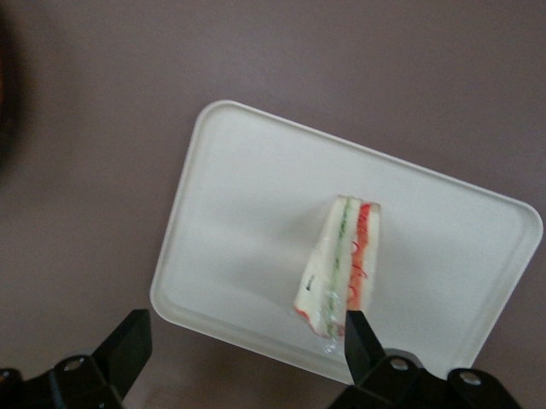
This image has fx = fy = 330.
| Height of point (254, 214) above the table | 0.000 m |
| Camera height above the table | 0.355 m |
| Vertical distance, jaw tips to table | 0.207 m |
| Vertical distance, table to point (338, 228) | 0.033 m |
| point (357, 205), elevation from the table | 0.017 m |
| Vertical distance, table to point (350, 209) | 0.022 m |
